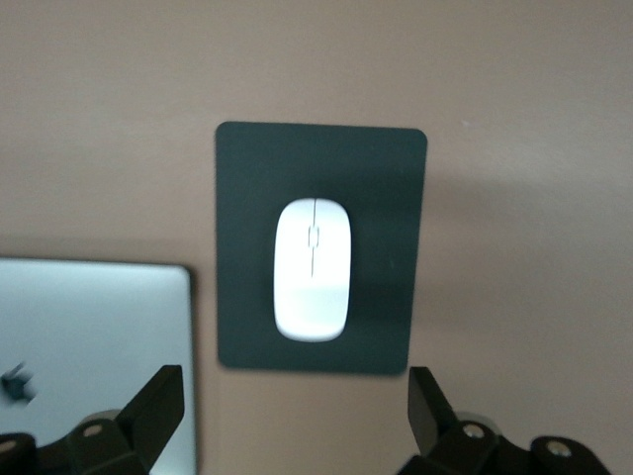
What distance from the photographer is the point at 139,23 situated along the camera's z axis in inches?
10.97

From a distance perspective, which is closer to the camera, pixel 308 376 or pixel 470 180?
pixel 470 180

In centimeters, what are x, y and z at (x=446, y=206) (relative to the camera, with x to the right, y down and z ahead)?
(10.1, -2.8, 30.5)

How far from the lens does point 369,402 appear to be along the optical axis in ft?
1.11

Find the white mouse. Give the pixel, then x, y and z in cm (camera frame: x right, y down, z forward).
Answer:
(313, 268), at (-0.5, 2.1, 29.4)

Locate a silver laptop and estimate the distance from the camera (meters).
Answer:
(90, 318), 0.312 meters

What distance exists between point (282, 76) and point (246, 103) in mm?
33

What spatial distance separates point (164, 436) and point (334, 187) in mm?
212

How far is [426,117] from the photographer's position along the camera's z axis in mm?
292

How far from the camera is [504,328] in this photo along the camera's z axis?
1.062 ft

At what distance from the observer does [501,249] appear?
0.31 metres

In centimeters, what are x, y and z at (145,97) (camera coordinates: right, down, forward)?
(-13.2, -10.9, 28.8)

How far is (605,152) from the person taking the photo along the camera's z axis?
0.972 ft

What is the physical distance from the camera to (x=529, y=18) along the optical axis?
27.8cm

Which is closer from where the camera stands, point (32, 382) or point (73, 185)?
point (73, 185)

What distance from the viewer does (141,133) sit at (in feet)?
0.96

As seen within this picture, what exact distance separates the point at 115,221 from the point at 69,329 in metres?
0.10

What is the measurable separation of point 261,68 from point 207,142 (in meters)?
0.07
